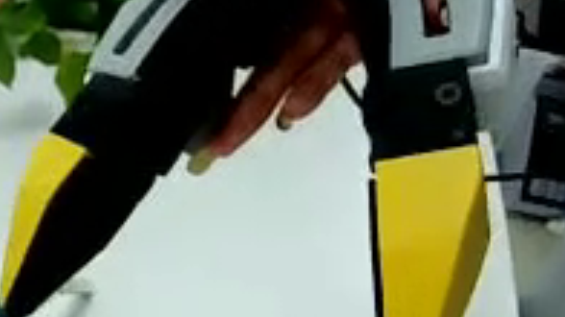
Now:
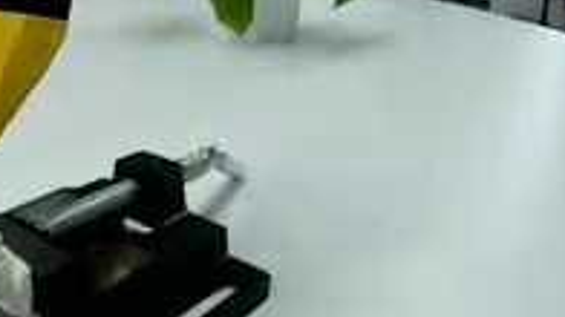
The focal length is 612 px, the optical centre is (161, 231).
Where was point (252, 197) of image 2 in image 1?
[100, 314]
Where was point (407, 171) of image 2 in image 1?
[260, 262]
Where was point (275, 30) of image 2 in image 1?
hidden
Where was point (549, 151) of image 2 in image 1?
hidden
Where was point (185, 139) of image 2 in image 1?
hidden
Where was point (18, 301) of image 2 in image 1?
out of view
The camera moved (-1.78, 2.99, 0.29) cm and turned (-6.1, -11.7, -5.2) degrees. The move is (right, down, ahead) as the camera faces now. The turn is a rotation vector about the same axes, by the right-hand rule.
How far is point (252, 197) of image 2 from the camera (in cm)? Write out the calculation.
Match in image 1: (100, 314)
Lens distortion: small
With the camera's turn undone = (100, 314) rotated by (6.1, 11.7, 5.2) degrees = (221, 248)
Parallax in y = 248 - 197 = 51 px
Pixels from centre = 248 - 231 = 17 px
Depth = (focal length * move down - pixels from centre * move ahead) / parallax = (612 * 2.99 - 17 * 0.29) / 51 = (1829.88 - 4.93) / 51 = 1824.95 / 51 = 35.8 cm
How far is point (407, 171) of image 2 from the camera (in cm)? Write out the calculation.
Match in image 1: (260, 262)
Lens distortion: too large to triangulate
Depth: about 40.7 cm
